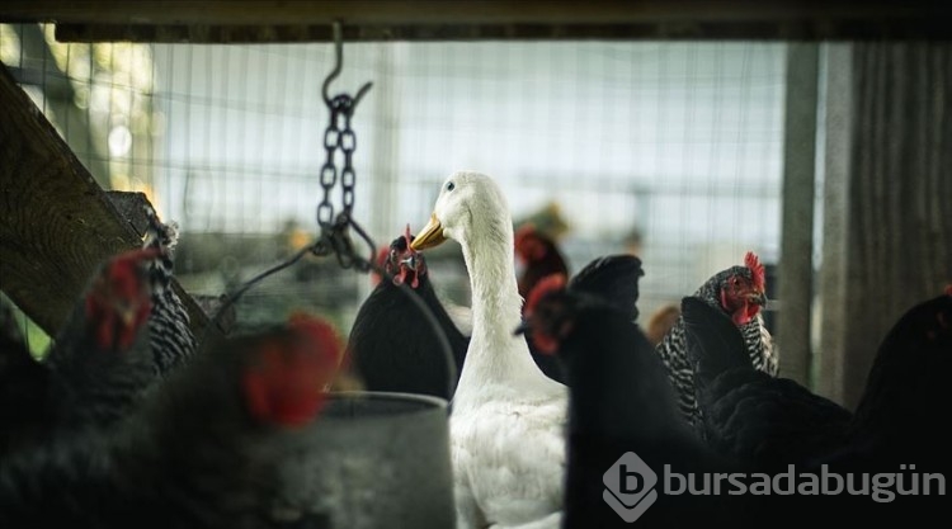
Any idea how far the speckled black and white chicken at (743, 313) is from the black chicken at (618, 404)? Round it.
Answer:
Around 67 cm.
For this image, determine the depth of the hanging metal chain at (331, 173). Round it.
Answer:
Around 147 cm.
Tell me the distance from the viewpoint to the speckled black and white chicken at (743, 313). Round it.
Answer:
Around 204 cm.
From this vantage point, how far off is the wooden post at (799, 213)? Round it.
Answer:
Around 236 cm.
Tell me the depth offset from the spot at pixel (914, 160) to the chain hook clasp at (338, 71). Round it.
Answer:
Around -53 cm.
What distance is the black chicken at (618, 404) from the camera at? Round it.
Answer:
Around 143 cm.
